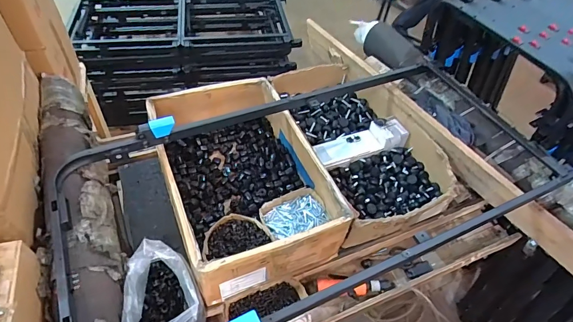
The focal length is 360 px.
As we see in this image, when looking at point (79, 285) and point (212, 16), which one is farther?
point (212, 16)

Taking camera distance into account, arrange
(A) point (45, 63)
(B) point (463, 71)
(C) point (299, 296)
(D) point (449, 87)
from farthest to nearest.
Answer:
(B) point (463, 71) → (D) point (449, 87) → (A) point (45, 63) → (C) point (299, 296)

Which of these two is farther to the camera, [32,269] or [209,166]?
[209,166]

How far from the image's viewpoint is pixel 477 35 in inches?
52.70

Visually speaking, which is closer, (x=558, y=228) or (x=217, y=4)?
(x=558, y=228)

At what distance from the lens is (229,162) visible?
105.6cm

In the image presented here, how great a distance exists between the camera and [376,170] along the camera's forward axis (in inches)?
41.50

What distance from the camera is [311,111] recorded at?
121.2cm

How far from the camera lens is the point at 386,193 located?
40.09 inches

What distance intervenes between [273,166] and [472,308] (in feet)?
3.507

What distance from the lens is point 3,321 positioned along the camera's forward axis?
0.513 metres

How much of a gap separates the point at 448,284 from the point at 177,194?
1.369 meters

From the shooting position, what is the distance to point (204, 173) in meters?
1.021

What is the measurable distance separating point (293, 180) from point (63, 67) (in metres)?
0.779

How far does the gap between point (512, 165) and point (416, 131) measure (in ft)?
0.851

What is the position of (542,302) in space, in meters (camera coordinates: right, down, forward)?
(0.935, 0.516, 1.331)

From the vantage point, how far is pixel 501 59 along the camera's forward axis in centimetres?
149.7

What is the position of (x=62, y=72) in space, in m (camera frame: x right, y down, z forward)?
(-0.668, -0.265, 1.086)

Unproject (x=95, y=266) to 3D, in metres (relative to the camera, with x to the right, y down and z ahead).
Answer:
(-0.345, 0.191, 0.659)

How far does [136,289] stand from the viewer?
67.2cm

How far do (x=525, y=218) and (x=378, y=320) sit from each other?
0.794 meters

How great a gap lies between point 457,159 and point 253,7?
65.06 inches

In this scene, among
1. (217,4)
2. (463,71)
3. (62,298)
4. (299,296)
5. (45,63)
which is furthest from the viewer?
(217,4)
